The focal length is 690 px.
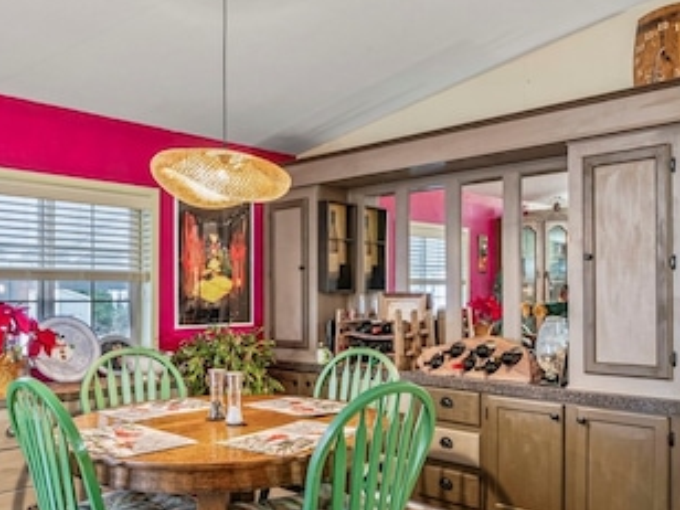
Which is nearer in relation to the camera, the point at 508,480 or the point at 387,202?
the point at 508,480

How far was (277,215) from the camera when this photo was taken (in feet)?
16.2

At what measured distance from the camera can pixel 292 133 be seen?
4.85 metres

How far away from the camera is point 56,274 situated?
396 cm

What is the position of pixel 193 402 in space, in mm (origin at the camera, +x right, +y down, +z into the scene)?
(-662, 675, 3058)

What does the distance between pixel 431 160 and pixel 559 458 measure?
1.78 metres

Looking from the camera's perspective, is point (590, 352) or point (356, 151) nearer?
point (590, 352)

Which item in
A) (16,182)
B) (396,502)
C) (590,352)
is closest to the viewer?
(396,502)

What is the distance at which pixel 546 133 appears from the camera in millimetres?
3425

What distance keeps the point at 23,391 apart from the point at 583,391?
2400 mm

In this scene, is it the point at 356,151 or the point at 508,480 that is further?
the point at 356,151

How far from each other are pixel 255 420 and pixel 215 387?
22cm

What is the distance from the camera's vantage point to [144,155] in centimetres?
442

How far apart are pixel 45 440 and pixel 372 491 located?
971 mm

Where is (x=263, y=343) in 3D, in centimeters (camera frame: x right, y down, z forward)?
(-51, 61, 461)

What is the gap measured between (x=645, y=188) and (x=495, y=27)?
45.2 inches

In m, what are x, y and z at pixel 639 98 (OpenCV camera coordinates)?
(1.33, -0.69, 3.11)

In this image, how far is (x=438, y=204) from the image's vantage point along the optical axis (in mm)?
4489

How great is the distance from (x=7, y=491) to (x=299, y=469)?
187 cm

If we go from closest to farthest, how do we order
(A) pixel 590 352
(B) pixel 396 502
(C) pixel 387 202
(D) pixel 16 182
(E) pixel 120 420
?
(B) pixel 396 502 → (E) pixel 120 420 → (A) pixel 590 352 → (D) pixel 16 182 → (C) pixel 387 202

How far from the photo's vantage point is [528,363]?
3.53 m

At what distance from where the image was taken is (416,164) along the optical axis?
4062 millimetres

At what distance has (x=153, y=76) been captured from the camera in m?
3.76
